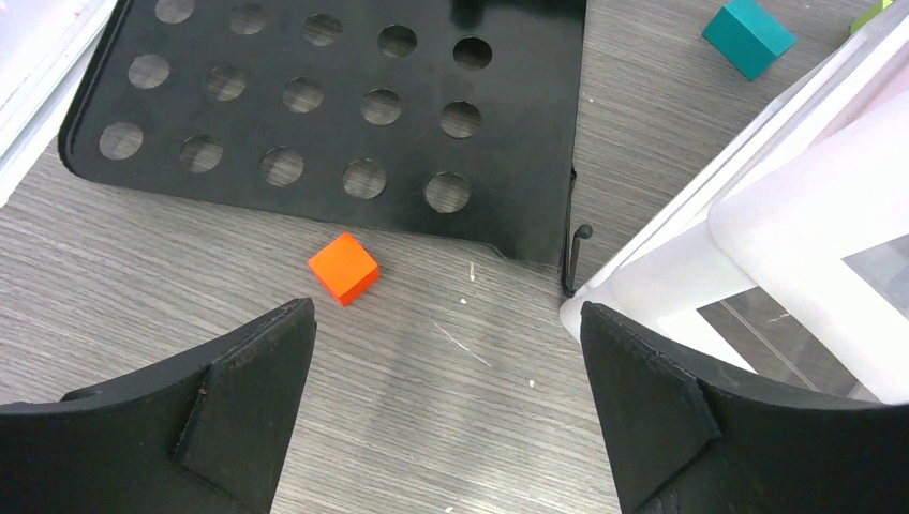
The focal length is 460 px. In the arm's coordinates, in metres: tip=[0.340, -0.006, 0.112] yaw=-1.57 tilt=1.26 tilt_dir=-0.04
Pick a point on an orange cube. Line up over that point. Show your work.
Orange cube: at (342, 265)
Spot straight below the gripper: (425, 362)
Error right in the image: about -0.042 m
Error up in the image: about 0.041 m
Image right, in the arm's axes = (cos(yaw), sin(yaw)) = (cos(-1.57), sin(-1.57)) = (0.001, -1.000)
Image up, in the arm's axes = (-sin(yaw), cos(yaw)) = (1.000, 0.001)
Move = error right * image right + error up * image up = -0.042 * (0.001, -1.000) + 0.041 * (1.000, 0.001) = (0.041, 0.042) m
New position = tip + move = (0.340, -0.006) + (0.041, 0.042) = (0.381, 0.036) m
Length of the move = sqrt(0.041^2 + 0.042^2) = 0.059 m
Lined up before the move (within 0.02 m)? 0.059 >= 0.02, so no
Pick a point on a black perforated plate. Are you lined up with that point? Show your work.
Black perforated plate: at (468, 58)
Spot straight below the gripper: (425, 362)
Error right in the image: about 0.022 m
Error up in the image: about 0.191 m
Image right, in the arm's axes = (cos(yaw), sin(yaw)) = (cos(-1.57), sin(-1.57)) = (0.001, -1.000)
Image up, in the arm's axes = (-sin(yaw), cos(yaw)) = (1.000, 0.001)
Move = error right * image right + error up * image up = 0.022 * (0.001, -1.000) + 0.191 * (1.000, 0.001) = (0.191, -0.022) m
New position = tip + move = (0.340, -0.006) + (0.191, -0.022) = (0.531, -0.028) m
Length of the move = sqrt(0.191^2 + (-0.022)^2) = 0.192 m
Lined up (within 0.02 m)? 0.192 >= 0.02, so no
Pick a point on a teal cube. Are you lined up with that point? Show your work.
Teal cube: at (746, 32)
Spot straight below the gripper: (425, 362)
Error right in the image: about 0.206 m
Error up in the image: about 0.217 m
Image right, in the arm's axes = (cos(yaw), sin(yaw)) = (cos(-1.57), sin(-1.57)) = (0.001, -1.000)
Image up, in the arm's axes = (-sin(yaw), cos(yaw)) = (1.000, 0.001)
Move = error right * image right + error up * image up = 0.206 * (0.001, -1.000) + 0.217 * (1.000, 0.001) = (0.217, -0.206) m
New position = tip + move = (0.340, -0.006) + (0.217, -0.206) = (0.557, -0.212) m
Length of the move = sqrt(0.217^2 + (-0.206)^2) = 0.299 m
Lined up (within 0.02 m)? 0.299 >= 0.02, so no
